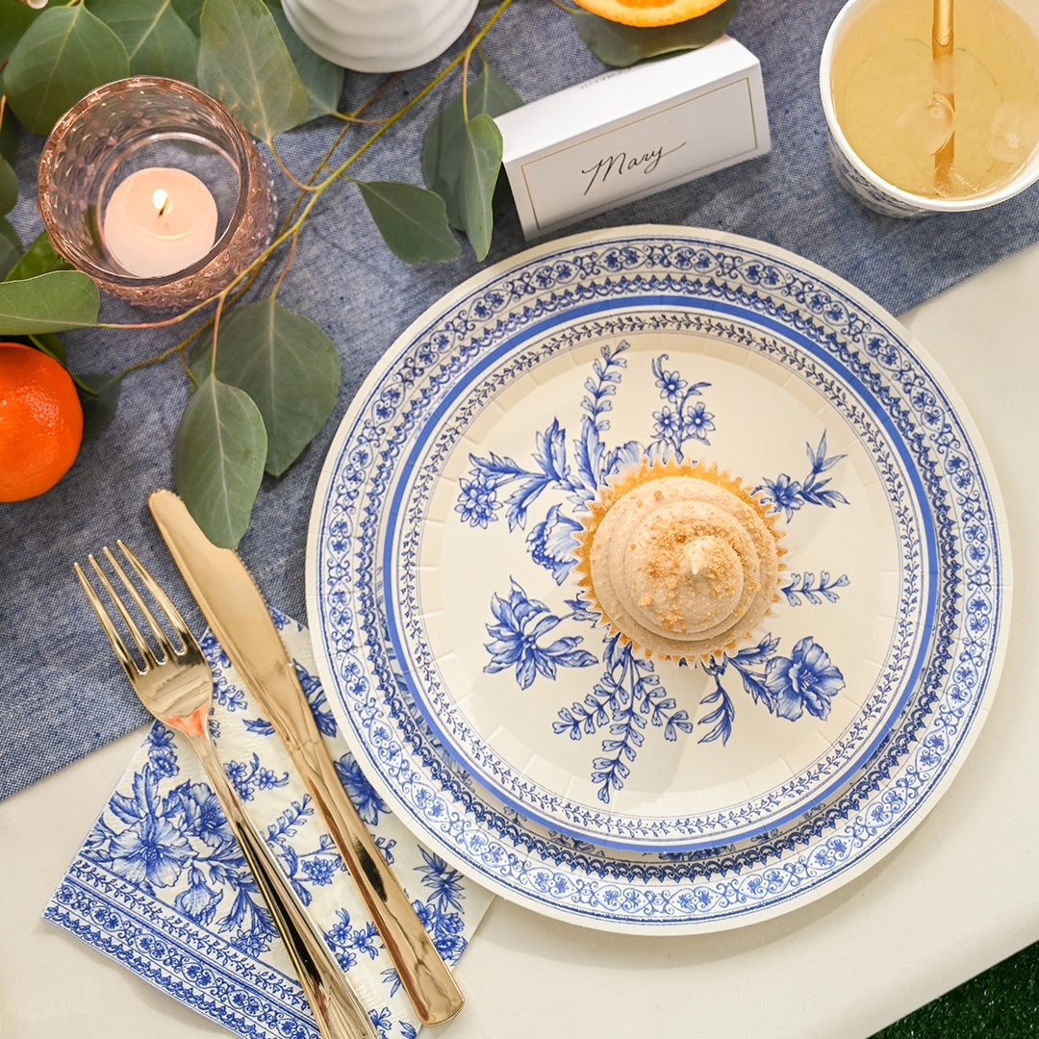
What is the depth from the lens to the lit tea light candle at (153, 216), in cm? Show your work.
Edges: (103, 220), (217, 220)
True size across the view ≈ 3.8 cm
Size in the image = 217 - 103 = 114 px
Focal length ≈ 2760 px
Depth = focal length × true size / size in the image = 2760 × 3.8 / 114 = 92.0 cm
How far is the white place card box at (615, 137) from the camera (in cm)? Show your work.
Edges: (507, 178), (763, 85)
True size across the view ≈ 8.9 cm
Size in the image = √((763 - 507)² + (178 - 85)²) = 272 px
Depth = focal length × true size / size in the image = 2760 × 8.9 / 272 = 90.3 cm
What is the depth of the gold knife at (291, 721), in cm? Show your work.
Edges: (174, 493), (452, 1017)
True size across the view ≈ 19.9 cm
Size in the image = √((452 - 174)² + (1017 - 493)²) = 593 px
Depth = focal length × true size / size in the image = 2760 × 19.9 / 593 = 92.6 cm
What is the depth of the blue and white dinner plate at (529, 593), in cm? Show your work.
Edges: (657, 225), (657, 934)
True size across the view ≈ 23.7 cm
Size in the image = 934 - 225 = 709 px
Depth = focal length × true size / size in the image = 2760 × 23.7 / 709 = 92.3 cm
